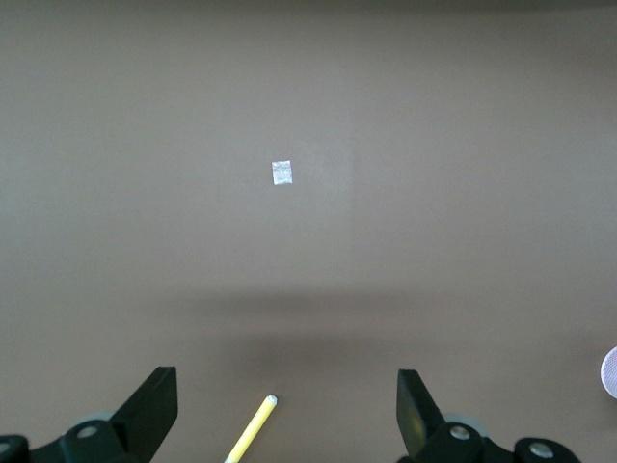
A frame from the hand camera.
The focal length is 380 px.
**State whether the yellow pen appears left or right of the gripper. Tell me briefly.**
It's left for the yellow pen.

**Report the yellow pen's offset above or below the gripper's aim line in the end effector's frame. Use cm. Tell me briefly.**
Offset is 18.6 cm down.

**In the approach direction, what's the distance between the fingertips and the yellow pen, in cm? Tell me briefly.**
30.7 cm along the approach axis.

